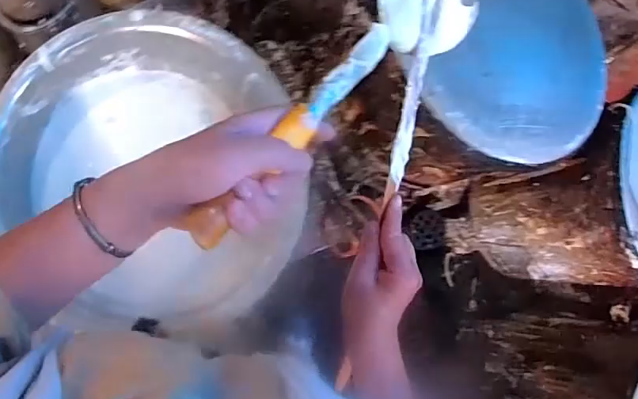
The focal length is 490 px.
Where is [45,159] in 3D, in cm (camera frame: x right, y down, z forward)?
(-46.0, -5.4, 73.0)

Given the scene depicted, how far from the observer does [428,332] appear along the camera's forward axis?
1.355 m

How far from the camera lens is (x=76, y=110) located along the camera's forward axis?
2.449ft

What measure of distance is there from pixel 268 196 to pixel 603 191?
2.020 feet

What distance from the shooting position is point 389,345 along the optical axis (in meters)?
0.433

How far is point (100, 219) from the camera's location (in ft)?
0.983

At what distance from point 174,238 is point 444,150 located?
1.541 ft

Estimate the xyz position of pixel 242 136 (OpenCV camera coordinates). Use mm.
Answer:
(-50, -40, 311)

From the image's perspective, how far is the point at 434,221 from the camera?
1.138 m

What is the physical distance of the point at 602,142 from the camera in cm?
69.5

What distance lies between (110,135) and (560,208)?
2.629ft

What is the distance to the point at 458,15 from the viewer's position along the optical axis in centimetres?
42.2

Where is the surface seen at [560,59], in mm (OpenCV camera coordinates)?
(339, -185, 601)

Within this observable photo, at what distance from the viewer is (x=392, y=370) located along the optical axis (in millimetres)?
432

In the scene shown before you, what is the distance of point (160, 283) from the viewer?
0.791m
